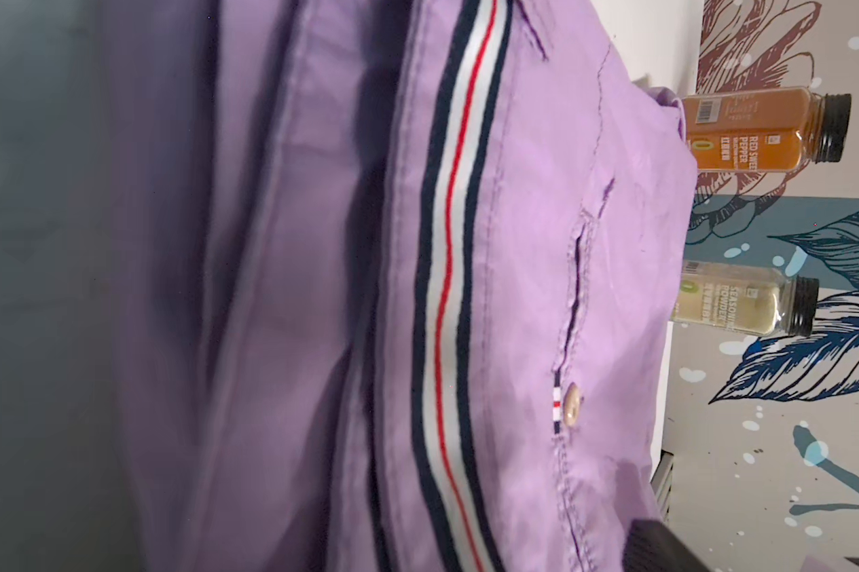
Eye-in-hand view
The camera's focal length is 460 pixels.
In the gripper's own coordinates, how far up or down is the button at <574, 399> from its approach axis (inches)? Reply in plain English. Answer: The up/down offset of the button at <574, 399> from the tool axis, in the gripper's frame, is 1.3 in down.
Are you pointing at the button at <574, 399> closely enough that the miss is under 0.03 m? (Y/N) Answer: N.
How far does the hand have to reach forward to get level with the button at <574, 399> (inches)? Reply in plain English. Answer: In the gripper's forward direction, the gap from the tips to the button at <574, 399> measures 3.1 in.
